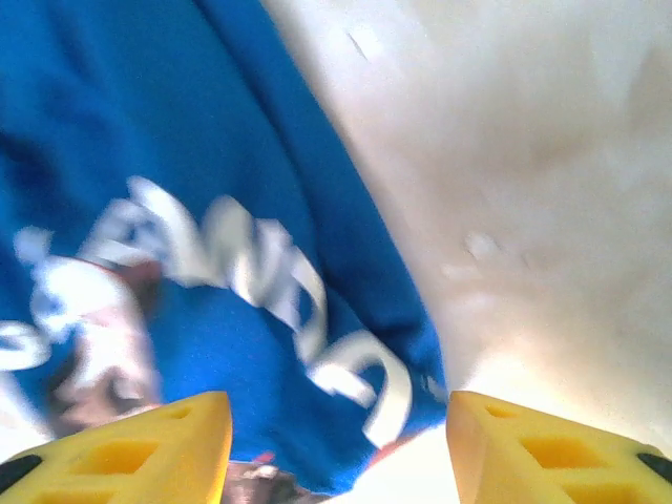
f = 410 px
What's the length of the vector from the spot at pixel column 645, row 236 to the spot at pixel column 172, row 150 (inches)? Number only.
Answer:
5.1
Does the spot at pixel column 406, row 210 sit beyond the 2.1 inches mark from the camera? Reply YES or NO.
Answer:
YES
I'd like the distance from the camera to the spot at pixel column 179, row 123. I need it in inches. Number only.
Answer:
5.0
